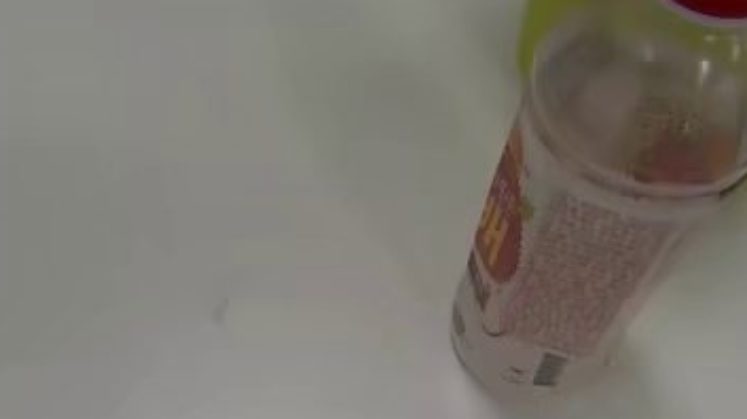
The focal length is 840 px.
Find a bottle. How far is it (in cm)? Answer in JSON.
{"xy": [642, 117], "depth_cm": 20.3}
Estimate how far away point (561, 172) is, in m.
0.23
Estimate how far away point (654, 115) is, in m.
0.20
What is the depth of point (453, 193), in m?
0.39
